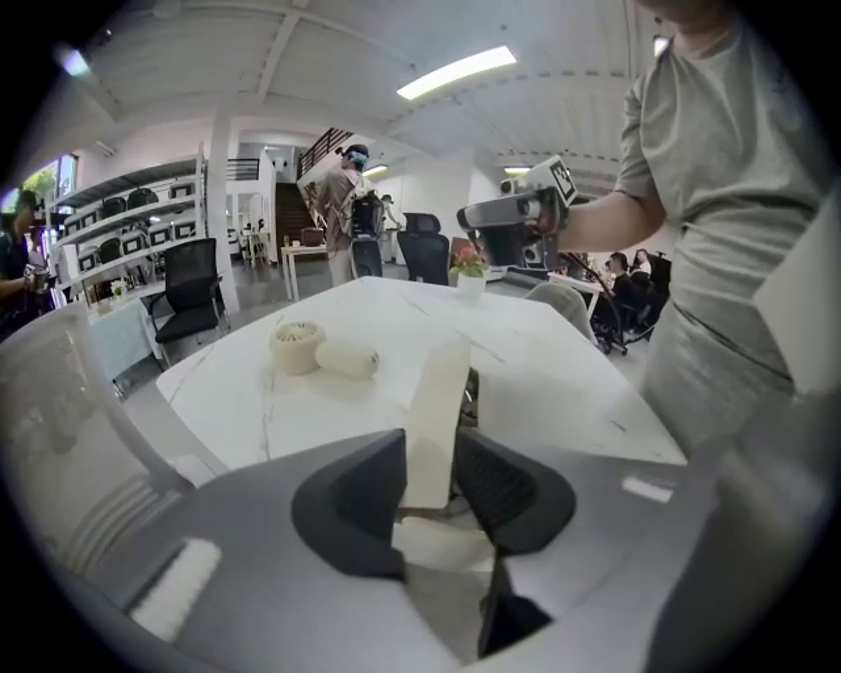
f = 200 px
Before I do anything, I need to know how wide the cream cylinder is. My estimate is 3.7 cm.
